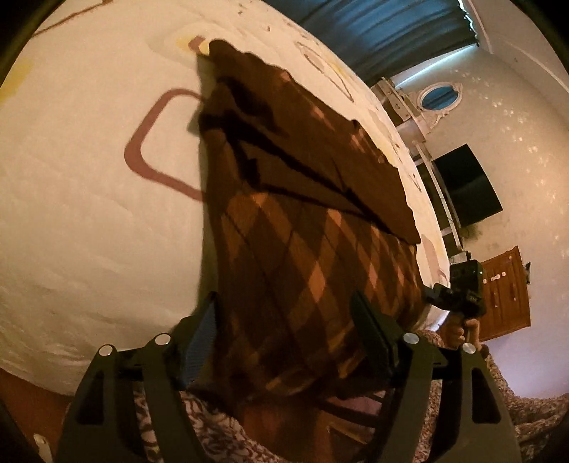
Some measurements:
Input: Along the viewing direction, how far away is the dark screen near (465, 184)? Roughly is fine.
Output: 161 centimeters
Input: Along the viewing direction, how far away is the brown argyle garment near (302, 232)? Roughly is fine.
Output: 15 centimeters
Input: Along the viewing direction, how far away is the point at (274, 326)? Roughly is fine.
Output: 11 centimeters
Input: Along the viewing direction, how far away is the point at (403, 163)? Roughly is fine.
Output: 73 centimeters
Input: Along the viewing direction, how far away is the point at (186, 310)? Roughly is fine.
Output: 9 centimeters
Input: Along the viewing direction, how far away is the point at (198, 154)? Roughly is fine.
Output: 12 centimeters
